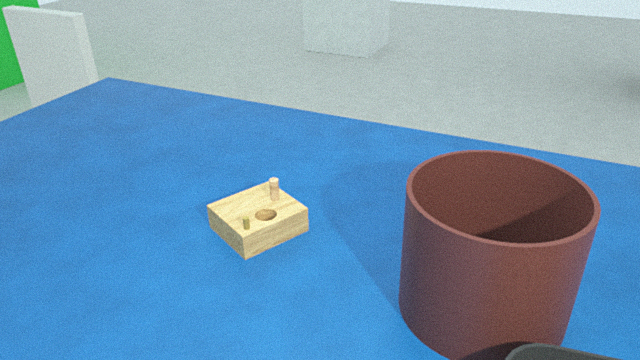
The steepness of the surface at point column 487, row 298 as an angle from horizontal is 90 degrees.
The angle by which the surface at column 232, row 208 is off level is 0 degrees.
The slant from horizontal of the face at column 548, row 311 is 90 degrees.
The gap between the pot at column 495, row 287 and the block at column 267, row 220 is 14.0 cm.
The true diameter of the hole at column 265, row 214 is 2.6 cm.
